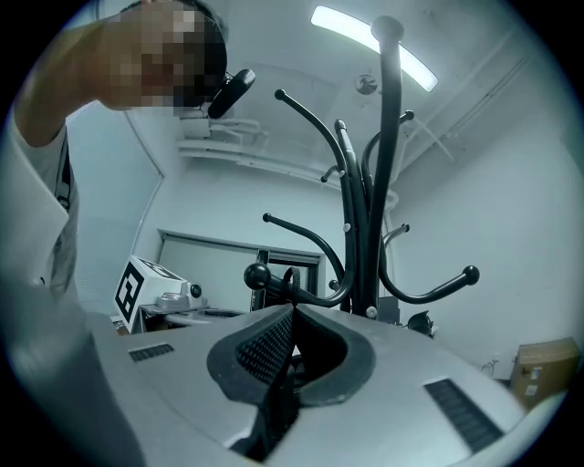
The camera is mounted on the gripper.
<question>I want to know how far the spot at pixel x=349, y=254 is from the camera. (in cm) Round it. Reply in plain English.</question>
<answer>Along the camera's viewing axis, the spot at pixel x=349, y=254 is 16 cm out.</answer>
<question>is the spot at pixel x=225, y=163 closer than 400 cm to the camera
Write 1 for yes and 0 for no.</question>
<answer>1</answer>
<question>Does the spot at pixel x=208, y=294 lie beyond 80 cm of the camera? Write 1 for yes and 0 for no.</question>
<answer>1</answer>
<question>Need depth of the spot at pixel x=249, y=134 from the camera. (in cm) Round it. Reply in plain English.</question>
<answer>The range from the camera to the spot at pixel x=249, y=134 is 165 cm.</answer>
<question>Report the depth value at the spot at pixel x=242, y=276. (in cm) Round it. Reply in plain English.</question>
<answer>The depth of the spot at pixel x=242, y=276 is 159 cm.</answer>
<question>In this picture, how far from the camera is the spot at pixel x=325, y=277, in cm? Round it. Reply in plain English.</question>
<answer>Measured from the camera, the spot at pixel x=325, y=277 is 174 cm away.</answer>
